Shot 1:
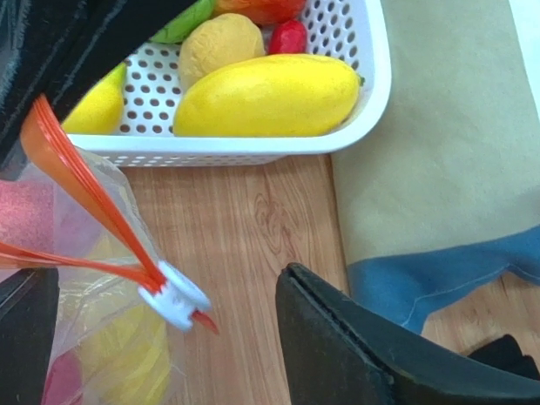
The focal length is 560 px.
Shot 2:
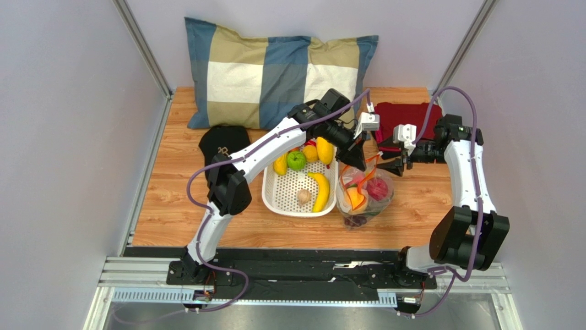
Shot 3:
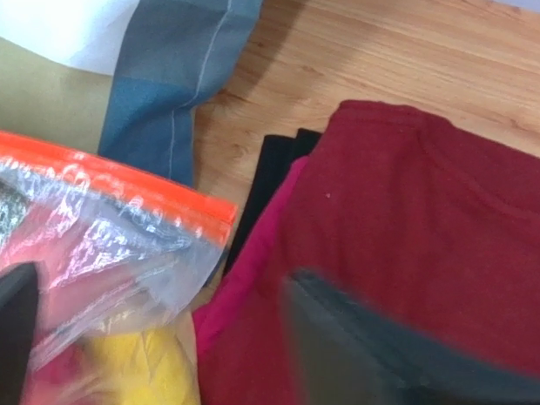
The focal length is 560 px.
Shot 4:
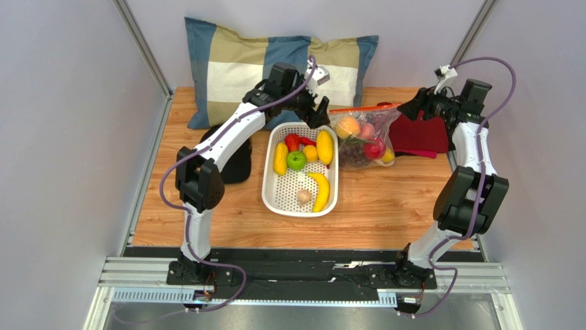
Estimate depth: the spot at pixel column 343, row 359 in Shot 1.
0.098 metres
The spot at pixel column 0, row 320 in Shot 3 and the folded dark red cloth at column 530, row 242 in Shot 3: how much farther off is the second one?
0.221 metres
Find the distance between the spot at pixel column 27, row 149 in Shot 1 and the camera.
0.129 metres
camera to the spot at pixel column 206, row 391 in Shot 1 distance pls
0.360 metres
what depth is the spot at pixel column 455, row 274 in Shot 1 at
0.407 metres
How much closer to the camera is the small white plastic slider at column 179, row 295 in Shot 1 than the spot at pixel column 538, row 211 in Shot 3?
0.216 metres
